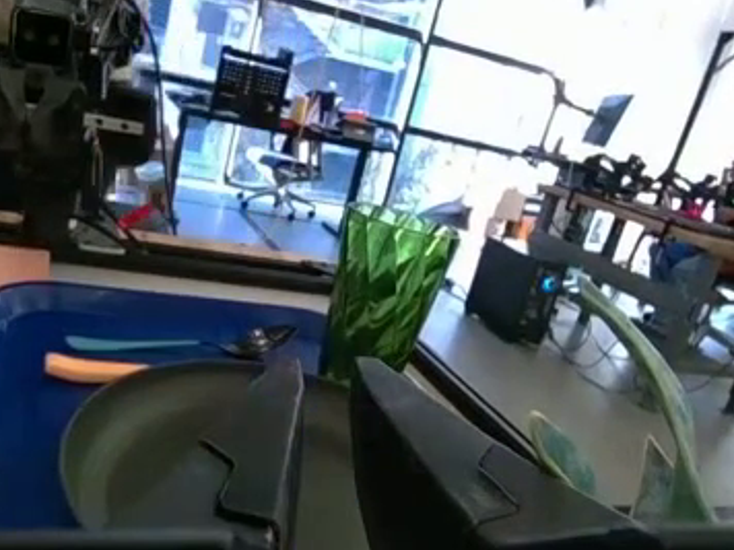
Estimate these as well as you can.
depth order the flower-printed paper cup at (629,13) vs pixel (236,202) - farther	not in the image
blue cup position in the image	not in the image
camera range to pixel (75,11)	1.6 ft
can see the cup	yes
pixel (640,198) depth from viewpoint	12.8 ft
